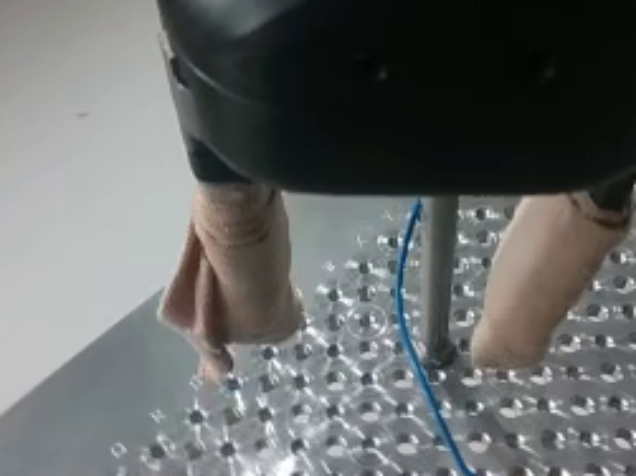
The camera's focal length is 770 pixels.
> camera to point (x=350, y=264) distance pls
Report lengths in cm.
~35.5 cm.
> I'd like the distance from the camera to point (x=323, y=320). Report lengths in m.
~0.339 m.
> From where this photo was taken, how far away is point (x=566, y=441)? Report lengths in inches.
~11.6 in.
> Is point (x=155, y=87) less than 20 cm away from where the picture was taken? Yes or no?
No.
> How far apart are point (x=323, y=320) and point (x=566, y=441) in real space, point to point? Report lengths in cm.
~11.3 cm.
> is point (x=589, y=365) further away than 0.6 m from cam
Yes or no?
No.
